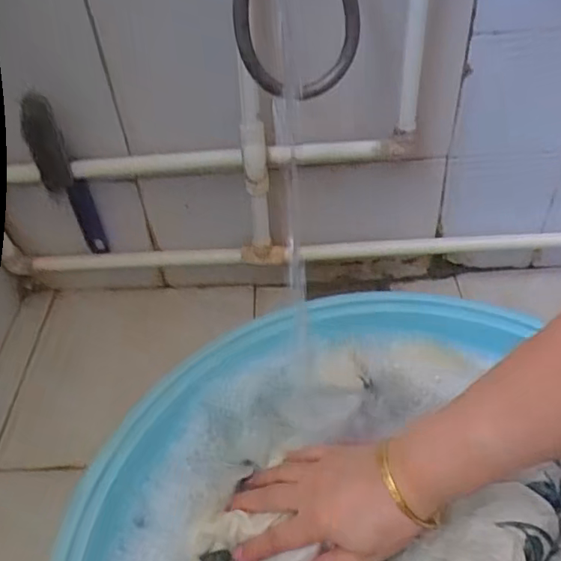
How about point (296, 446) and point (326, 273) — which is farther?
point (326, 273)

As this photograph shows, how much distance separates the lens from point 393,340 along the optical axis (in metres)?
0.562

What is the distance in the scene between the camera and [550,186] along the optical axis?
73.0 centimetres

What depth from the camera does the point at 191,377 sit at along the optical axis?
0.525 m

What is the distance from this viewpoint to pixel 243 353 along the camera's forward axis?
0.543 metres

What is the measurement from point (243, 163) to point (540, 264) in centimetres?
48.0

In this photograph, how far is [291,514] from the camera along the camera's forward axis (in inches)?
17.46

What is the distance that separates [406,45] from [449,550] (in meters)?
0.641

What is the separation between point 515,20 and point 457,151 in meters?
0.162

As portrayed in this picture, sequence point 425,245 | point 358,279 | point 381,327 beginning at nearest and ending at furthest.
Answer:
point 381,327 < point 425,245 < point 358,279

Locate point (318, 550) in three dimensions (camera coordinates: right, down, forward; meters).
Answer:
(0.030, 0.213, 0.432)

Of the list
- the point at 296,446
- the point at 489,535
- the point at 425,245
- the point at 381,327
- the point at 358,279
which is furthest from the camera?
the point at 358,279

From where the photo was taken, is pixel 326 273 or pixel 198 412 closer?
pixel 198 412

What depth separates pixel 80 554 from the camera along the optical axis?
0.433 meters

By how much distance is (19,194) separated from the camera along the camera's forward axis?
27.76 inches

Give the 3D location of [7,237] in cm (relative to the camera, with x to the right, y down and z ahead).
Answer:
(-36.8, -5.9, 74.2)

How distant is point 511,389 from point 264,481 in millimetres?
236

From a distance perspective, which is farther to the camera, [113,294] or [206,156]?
[113,294]

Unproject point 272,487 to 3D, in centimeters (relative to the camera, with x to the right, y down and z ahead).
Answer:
(-0.7, 17.8, 47.0)

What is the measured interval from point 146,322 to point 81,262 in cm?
12.3

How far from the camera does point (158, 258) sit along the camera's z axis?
0.767 metres

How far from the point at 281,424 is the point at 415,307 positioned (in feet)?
0.589

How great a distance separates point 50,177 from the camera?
0.628m
